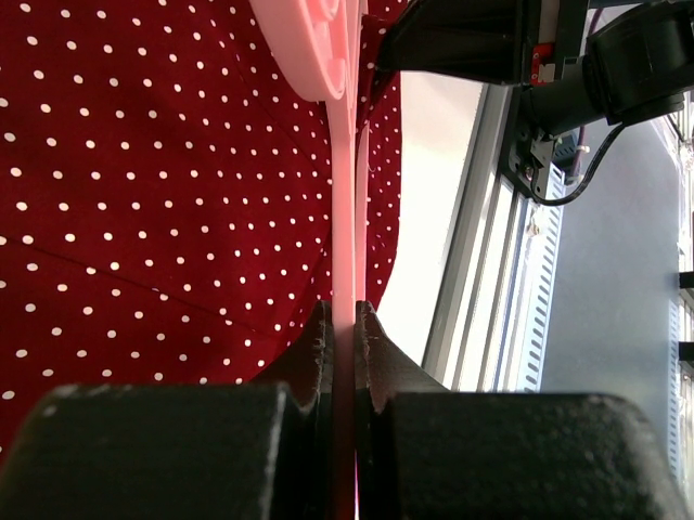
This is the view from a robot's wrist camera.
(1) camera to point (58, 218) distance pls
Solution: Estimated at 171 millimeters.
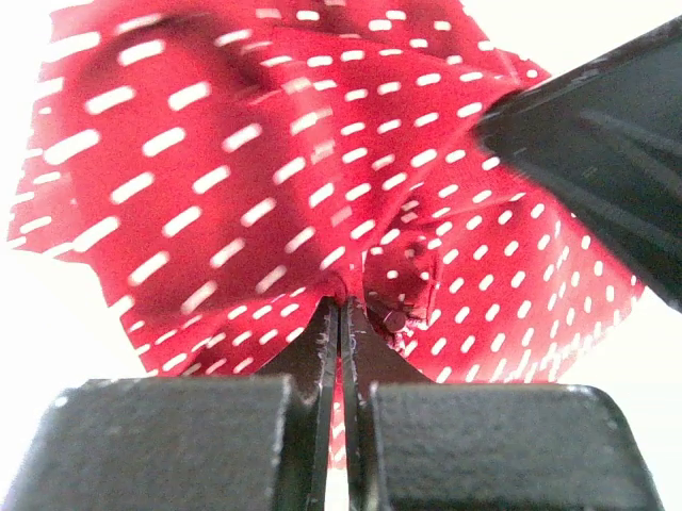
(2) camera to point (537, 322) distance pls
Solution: Estimated at 166 millimeters.
